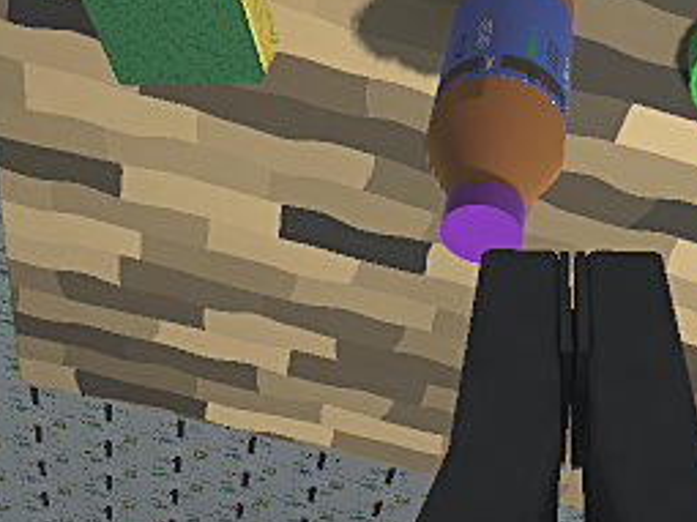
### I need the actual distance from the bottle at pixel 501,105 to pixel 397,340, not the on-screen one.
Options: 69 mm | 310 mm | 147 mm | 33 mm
310 mm

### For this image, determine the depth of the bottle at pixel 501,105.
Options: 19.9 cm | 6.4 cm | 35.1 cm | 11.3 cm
35.1 cm

